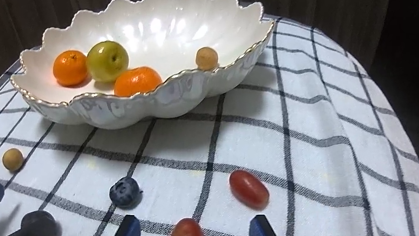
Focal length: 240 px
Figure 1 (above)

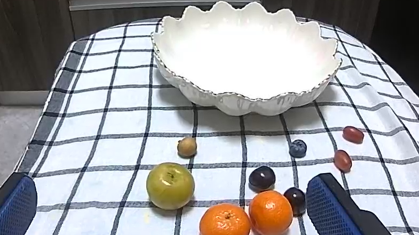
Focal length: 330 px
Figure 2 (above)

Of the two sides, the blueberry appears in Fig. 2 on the right.
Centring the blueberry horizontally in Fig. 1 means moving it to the right.
